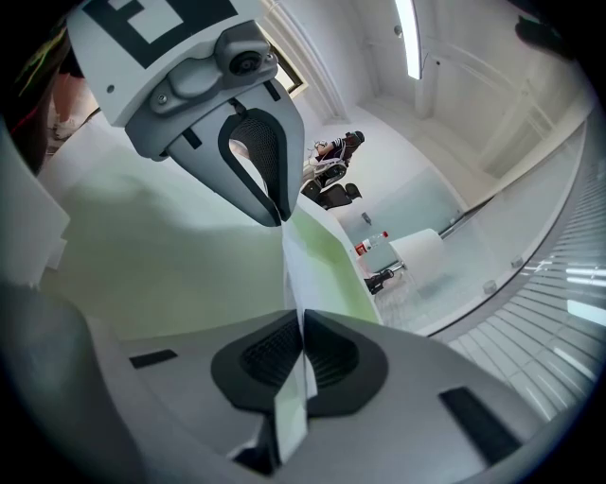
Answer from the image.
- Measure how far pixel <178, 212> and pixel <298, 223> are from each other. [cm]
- 21.4 cm
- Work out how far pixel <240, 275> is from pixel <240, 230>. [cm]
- 7.3 cm
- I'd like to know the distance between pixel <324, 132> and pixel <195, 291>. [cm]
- 298.3 cm
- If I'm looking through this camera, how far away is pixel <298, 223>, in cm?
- 30.1 cm
